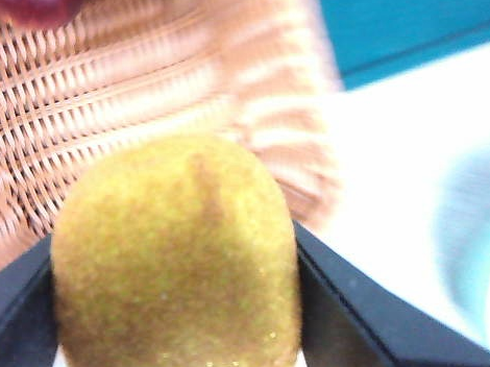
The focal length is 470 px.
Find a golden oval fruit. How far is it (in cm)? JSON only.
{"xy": [177, 257], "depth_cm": 8.5}
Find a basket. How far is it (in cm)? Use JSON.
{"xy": [100, 100], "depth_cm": 26.0}
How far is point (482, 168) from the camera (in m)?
0.30
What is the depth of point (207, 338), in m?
0.08
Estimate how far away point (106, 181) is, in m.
0.09
